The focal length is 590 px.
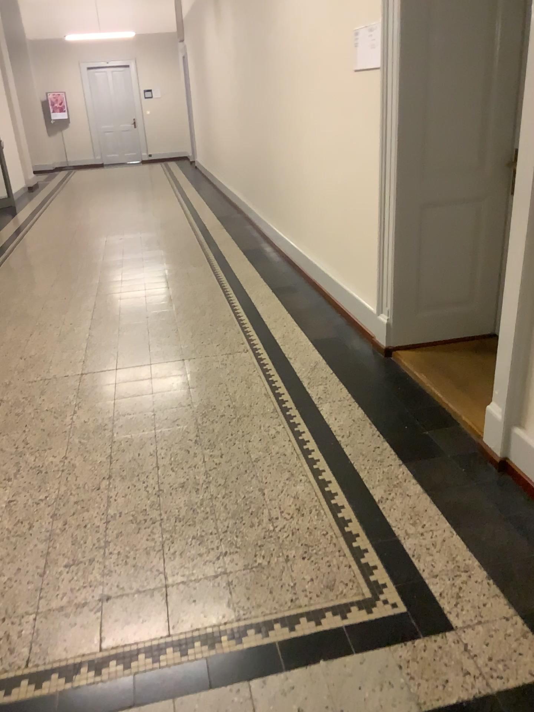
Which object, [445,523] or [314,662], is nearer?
[314,662]

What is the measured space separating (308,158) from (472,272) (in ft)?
5.46

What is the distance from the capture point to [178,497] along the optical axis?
2.34 meters

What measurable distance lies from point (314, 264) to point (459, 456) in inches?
99.7

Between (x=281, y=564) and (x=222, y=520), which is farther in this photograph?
(x=222, y=520)

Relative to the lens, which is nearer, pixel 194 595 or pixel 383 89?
pixel 194 595

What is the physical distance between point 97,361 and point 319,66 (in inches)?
95.8

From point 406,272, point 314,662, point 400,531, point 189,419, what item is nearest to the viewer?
point 314,662

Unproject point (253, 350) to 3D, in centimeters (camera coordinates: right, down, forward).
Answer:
(-8, 1, 370)

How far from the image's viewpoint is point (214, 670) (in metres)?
1.62

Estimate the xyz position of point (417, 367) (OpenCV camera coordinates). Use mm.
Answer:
(840, 105, 3270)

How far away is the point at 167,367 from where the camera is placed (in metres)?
3.52

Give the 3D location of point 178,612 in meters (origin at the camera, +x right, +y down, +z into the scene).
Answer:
(-0.27, 0.81, 1.81)

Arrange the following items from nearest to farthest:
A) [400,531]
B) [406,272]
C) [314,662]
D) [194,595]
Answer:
[314,662]
[194,595]
[400,531]
[406,272]

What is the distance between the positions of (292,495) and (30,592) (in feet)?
3.22

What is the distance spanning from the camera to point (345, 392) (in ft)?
10.1

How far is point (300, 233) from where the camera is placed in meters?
4.97

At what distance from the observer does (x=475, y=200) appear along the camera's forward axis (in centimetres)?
317

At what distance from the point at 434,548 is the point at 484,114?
2195mm

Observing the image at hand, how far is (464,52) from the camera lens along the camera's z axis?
287 centimetres

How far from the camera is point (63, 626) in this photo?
1787mm

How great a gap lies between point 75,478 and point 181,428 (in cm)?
55

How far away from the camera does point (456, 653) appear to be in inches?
63.9
